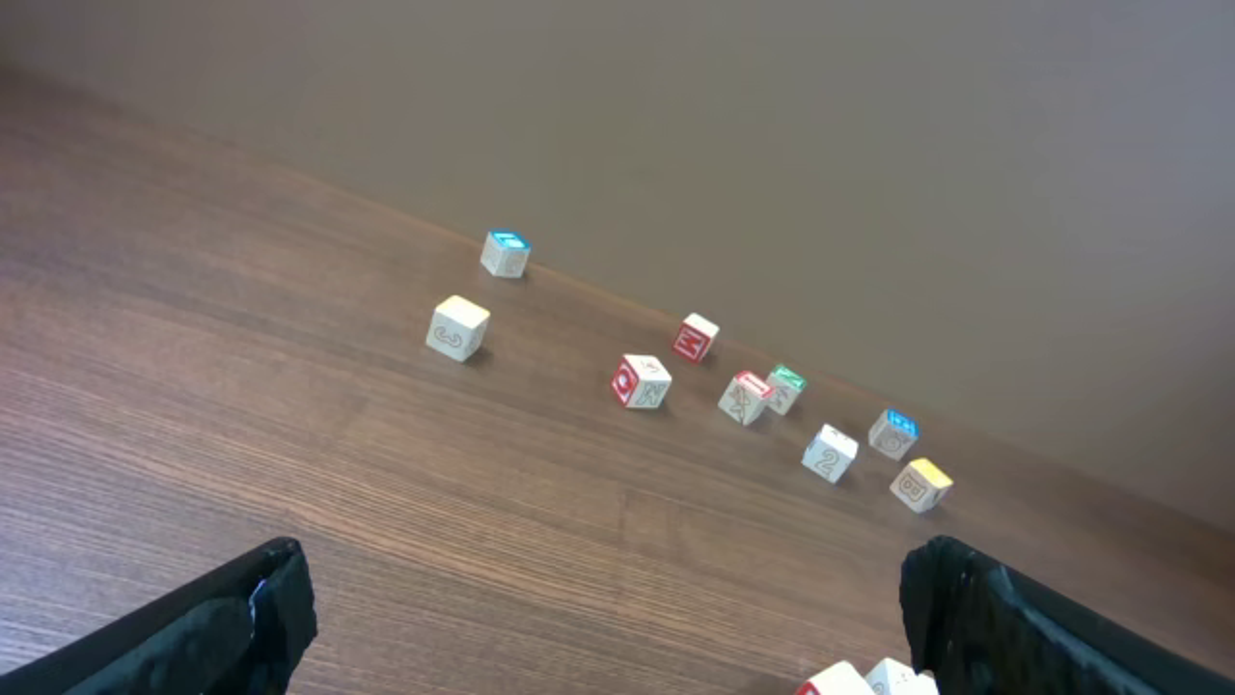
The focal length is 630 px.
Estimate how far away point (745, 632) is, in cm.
33.3
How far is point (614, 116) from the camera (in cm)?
55.9
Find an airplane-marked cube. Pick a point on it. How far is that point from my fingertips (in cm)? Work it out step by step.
Where the fingertips would meet: pixel (612, 571), depth ≈ 9.5 cm
Airplane-marked cube: pixel (460, 319), depth ≈ 42.4 cm
Ahead = object depth − fingertip depth = 42.4 − 9.5 = 32.9 cm
Right of the fingertips ≈ -10.6 cm
Down from the fingertips ≈ -5.4 cm
Distance = √(ahead² + right² + down²) = √(32.9² + (-10.6)² + (-5.4)²) = 35.0 cm
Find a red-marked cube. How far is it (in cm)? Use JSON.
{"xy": [697, 334], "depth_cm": 56.9}
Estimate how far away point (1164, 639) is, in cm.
49.8
